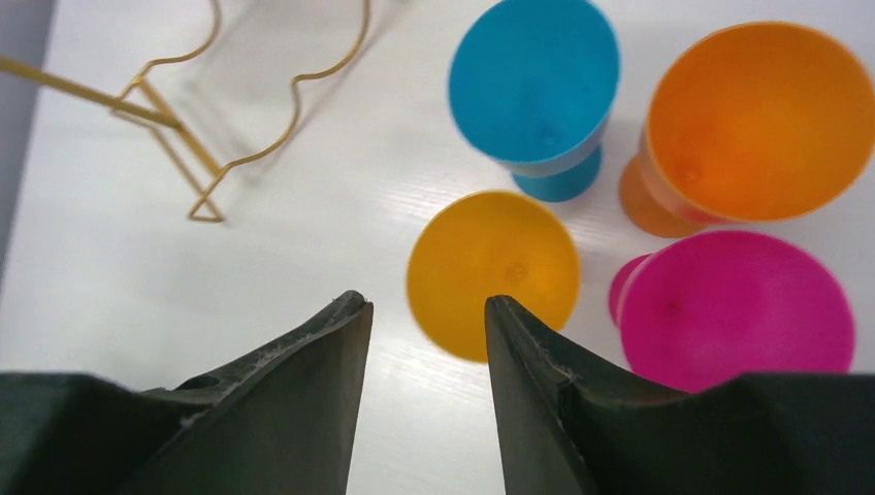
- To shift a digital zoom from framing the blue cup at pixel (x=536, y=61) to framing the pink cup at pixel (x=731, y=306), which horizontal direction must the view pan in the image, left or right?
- right
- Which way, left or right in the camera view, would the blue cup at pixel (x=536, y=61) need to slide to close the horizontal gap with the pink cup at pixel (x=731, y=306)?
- right
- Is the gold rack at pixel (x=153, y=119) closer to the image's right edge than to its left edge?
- no
